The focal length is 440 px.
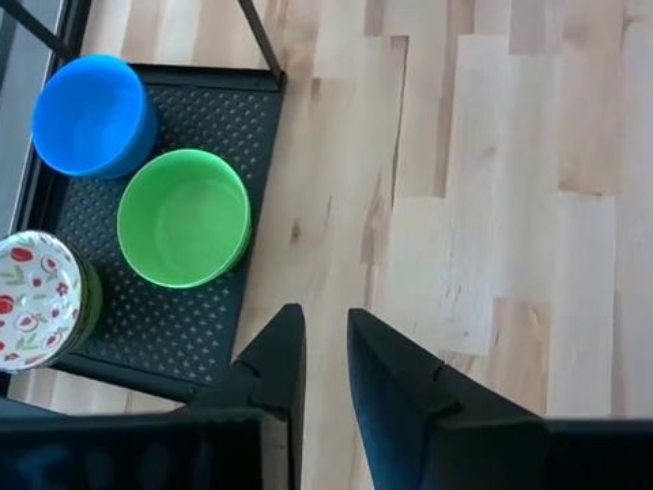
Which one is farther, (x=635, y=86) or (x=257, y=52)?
(x=257, y=52)

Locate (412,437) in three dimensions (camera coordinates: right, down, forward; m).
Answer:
(0.012, 0.028, 0.065)

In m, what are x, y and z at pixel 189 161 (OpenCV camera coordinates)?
(-0.121, -0.074, 0.381)

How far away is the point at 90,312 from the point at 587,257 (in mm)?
411

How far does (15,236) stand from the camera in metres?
0.365

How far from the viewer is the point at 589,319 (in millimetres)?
359

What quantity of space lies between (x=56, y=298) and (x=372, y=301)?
0.972 ft

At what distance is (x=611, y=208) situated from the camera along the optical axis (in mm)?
371

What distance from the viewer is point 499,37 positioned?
40.8cm

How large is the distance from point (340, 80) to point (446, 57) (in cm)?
9.8

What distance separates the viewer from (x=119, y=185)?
43.5cm

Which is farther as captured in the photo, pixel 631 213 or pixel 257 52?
pixel 257 52

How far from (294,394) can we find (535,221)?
35.5 cm

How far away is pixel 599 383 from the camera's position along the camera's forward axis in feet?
1.149

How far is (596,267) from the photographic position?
36.4 centimetres

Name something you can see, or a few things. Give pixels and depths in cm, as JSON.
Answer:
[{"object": "speckled white bowl", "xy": [22, 300], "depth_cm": 39.2}, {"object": "blue bowl", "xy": [94, 116], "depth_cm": 43.8}, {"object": "green bowl", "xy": [184, 217], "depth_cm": 40.8}]

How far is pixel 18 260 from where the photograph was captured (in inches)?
15.12

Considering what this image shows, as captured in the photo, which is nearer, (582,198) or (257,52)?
(582,198)
